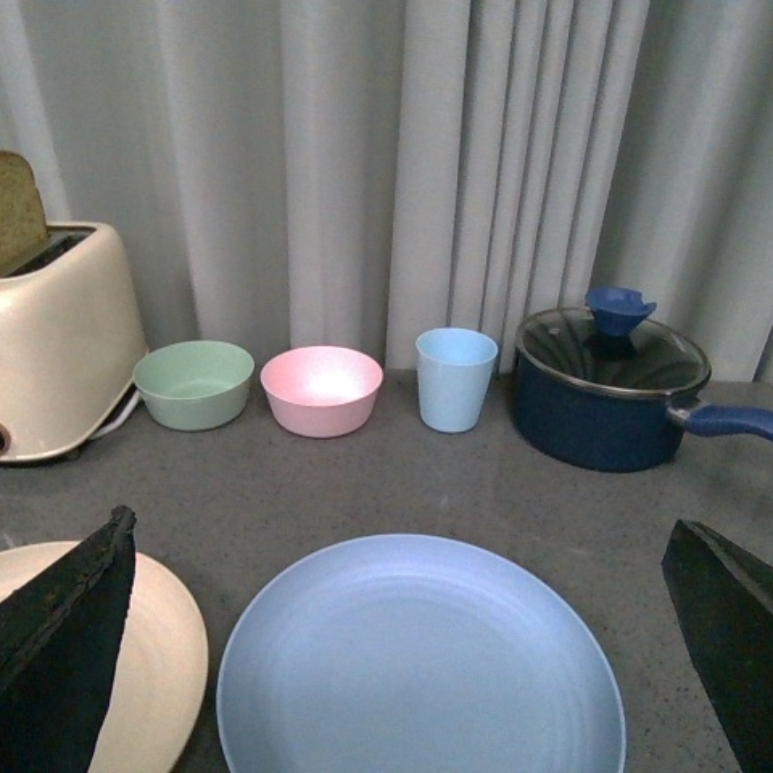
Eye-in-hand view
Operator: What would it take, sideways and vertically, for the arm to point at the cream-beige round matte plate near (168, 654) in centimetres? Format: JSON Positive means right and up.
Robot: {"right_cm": -11.4, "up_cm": -26.1}
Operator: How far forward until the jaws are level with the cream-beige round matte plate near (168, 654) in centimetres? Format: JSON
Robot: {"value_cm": 18.0}
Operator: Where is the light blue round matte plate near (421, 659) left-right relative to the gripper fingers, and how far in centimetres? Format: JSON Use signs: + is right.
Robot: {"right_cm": 4.1}
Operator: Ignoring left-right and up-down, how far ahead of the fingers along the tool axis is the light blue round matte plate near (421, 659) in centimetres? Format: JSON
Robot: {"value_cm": 18.6}
